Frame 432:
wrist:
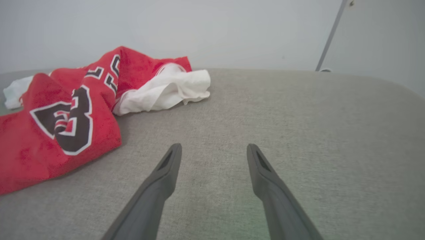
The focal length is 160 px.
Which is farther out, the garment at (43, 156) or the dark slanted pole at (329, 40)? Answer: the dark slanted pole
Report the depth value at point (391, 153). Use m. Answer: about 0.173 m
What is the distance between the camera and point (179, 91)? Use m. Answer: about 0.220 m
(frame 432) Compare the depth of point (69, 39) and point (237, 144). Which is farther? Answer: point (69, 39)
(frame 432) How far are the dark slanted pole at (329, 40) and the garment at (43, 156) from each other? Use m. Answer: about 0.591 m
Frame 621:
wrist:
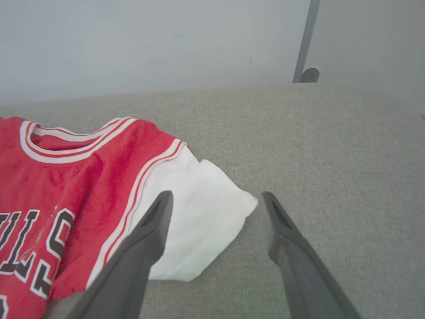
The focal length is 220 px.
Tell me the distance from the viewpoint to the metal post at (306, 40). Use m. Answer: about 0.436 m
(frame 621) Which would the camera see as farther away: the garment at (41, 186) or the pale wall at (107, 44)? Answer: the pale wall
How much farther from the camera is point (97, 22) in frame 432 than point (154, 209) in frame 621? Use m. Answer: 0.360 m
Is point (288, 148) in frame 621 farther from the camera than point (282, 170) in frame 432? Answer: yes
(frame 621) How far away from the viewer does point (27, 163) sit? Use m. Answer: about 0.251 m
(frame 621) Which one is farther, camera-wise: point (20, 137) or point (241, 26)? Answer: point (241, 26)
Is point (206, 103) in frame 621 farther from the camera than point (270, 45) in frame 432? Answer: no
